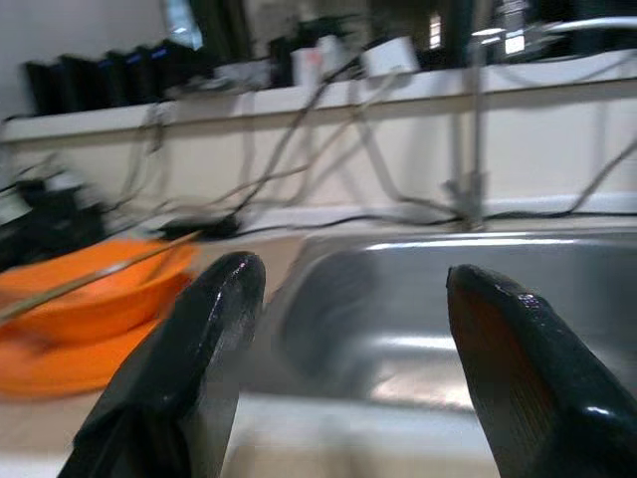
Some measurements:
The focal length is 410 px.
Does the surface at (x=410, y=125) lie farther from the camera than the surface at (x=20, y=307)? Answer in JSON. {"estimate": true}
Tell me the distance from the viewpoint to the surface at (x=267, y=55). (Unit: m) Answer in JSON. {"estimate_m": 0.699}
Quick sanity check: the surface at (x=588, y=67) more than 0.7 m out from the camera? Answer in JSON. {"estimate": false}
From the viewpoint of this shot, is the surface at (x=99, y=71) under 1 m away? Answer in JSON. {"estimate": true}
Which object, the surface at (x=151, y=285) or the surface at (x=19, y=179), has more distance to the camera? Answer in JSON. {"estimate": "surface at (x=19, y=179)"}
